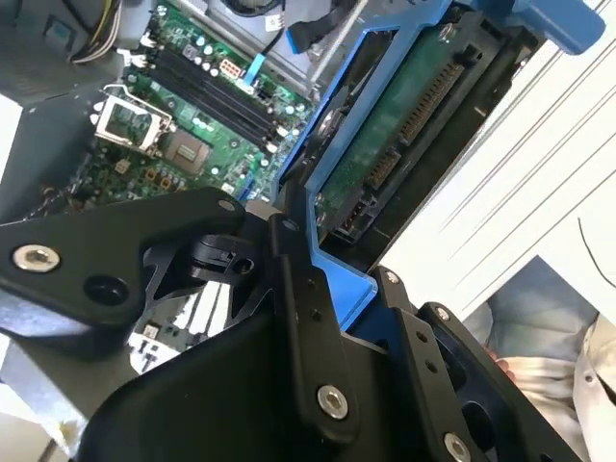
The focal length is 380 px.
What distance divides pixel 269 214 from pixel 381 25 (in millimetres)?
102

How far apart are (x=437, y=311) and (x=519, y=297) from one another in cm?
82.1

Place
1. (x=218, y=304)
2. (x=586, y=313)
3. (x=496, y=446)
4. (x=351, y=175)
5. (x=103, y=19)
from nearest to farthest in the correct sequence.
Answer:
(x=496, y=446)
(x=351, y=175)
(x=103, y=19)
(x=218, y=304)
(x=586, y=313)

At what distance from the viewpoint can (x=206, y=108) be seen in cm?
39.5

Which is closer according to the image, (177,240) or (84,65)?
(177,240)

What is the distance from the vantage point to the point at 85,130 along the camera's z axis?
0.389 metres

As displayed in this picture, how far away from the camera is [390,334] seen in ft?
0.323

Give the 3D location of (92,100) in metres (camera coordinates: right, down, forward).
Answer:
(-0.208, -0.126, 0.365)

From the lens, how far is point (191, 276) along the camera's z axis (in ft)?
0.337

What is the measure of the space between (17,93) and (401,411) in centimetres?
32.6

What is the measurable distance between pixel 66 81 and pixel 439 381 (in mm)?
378

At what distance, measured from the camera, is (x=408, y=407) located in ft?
0.246

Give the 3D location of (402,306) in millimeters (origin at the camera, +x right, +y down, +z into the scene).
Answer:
(29, 23, 116)

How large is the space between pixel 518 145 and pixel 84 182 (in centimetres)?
50.5

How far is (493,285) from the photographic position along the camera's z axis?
53.8 cm

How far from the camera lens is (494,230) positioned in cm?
49.4

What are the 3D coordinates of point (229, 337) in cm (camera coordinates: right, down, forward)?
(-1.5, 2.1, 7.5)

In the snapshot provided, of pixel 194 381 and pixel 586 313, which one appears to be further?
pixel 586 313

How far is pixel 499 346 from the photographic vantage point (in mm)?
829

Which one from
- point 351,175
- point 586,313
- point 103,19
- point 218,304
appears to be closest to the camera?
point 351,175

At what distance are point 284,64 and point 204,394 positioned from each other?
38.5cm

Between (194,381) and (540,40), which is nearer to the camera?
(194,381)

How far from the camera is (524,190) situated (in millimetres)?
467
